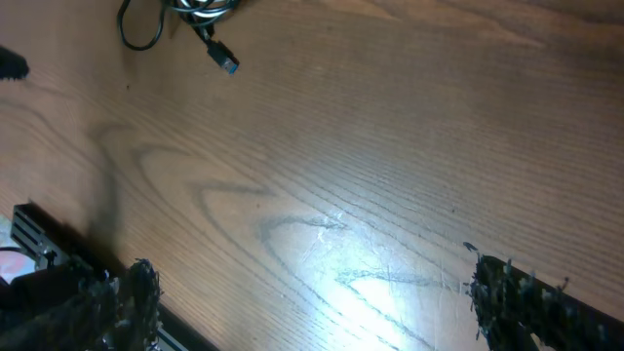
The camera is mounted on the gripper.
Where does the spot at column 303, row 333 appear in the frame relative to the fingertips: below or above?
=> The spot at column 303, row 333 appears below the fingertips in the frame.
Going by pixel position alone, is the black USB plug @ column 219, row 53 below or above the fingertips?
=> The black USB plug @ column 219, row 53 appears above the fingertips in the camera image.
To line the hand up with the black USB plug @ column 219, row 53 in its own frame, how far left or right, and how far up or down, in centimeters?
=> The in-plane displacement from the gripper axis to the black USB plug @ column 219, row 53 amounts to 9.5 centimeters to the left and 5.0 centimeters up.
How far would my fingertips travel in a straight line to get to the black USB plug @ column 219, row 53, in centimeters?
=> Around 29.9 centimeters to the black USB plug @ column 219, row 53.
